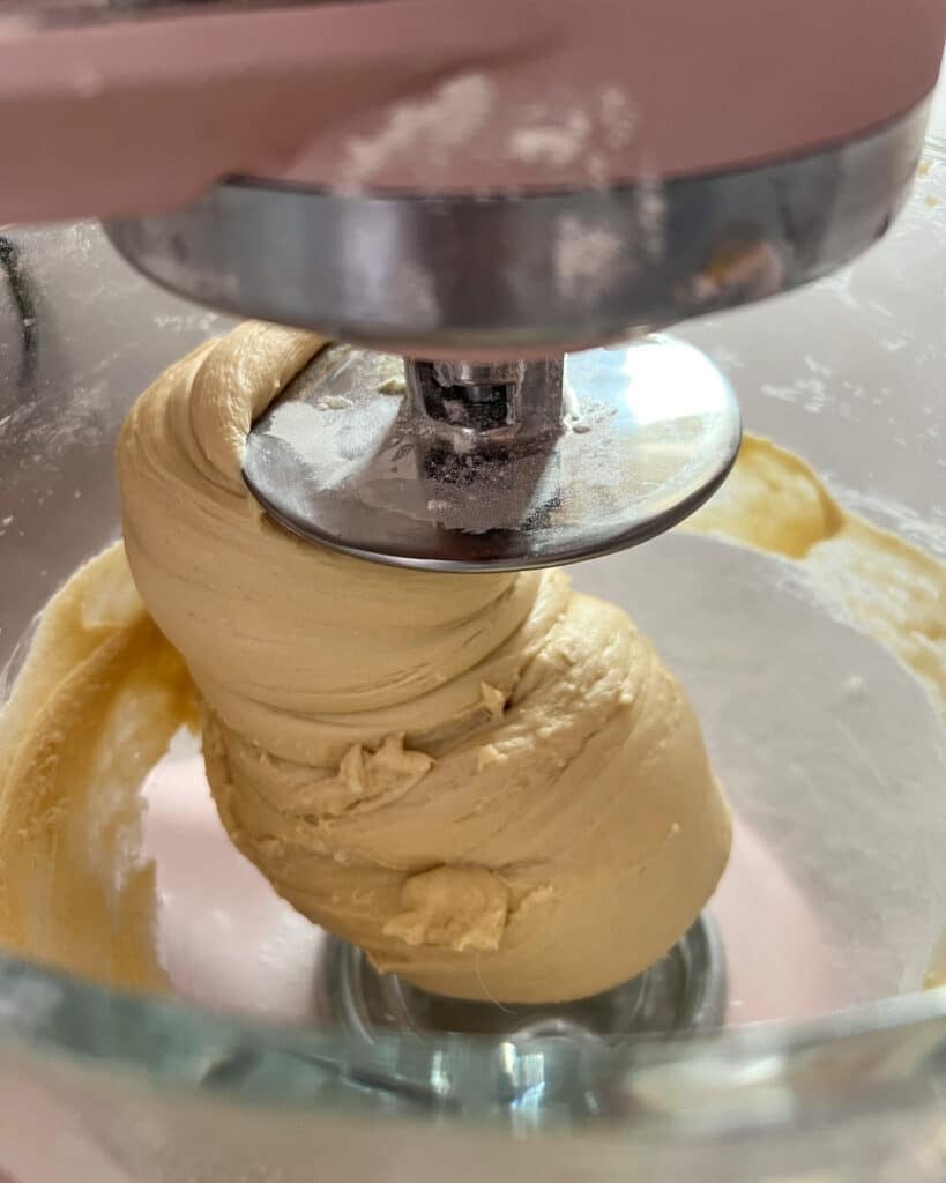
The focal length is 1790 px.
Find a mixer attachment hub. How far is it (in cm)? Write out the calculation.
Pixel: (492, 454)
Opposite edges: (244, 469), (737, 440)
Size in pixels = sqrt((737 - 244)^2 + (469 - 440)^2) = 494 px
Actual size: about 8.2 cm
Depth = focal length * actual size / size in pixels = 1790 * 8.2 / 494 = 29.7 cm
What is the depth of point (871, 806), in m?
0.41
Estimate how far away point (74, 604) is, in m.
0.40
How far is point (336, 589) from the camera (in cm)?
32.2
